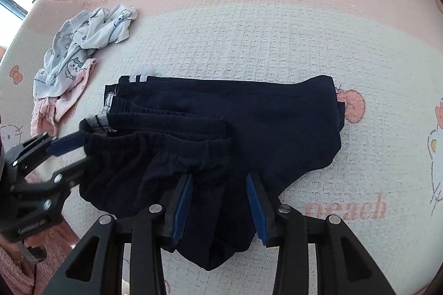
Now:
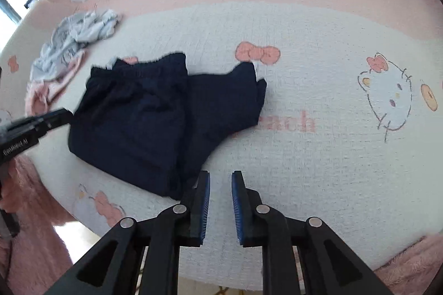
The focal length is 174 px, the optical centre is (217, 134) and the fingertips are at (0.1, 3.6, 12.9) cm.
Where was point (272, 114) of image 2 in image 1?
[351, 200]
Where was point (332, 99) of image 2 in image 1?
[404, 175]
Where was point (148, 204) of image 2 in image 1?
[197, 282]
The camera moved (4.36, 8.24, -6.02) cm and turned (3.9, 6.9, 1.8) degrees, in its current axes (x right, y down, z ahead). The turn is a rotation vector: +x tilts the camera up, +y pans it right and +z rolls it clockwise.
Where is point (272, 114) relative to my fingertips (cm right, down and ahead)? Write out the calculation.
Same point in image 1: (351, 200)
Lens distortion: too large to triangulate
Depth by eye: about 17.8 cm
Right of the camera: about 5.9 cm
Down from the camera: about -2.2 cm
From the fingertips = (right, down, depth) - fingertips = (5.9, -2.2, 17.8) - (0.1, 3.6, 12.9) = (5.8, -5.8, 4.9) cm
Between the fingers? no
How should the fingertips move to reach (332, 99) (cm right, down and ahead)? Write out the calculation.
Same point in image 1: (404, 175)
Lens distortion: too large to triangulate
Depth by eye: about 16.8 cm
Right of the camera: about 13.4 cm
Down from the camera: about -4.1 cm
From the fingertips = (right, down, depth) - fingertips = (13.4, -4.1, 16.8) - (0.1, 3.6, 12.9) = (13.3, -7.7, 3.9) cm
Between the fingers? no
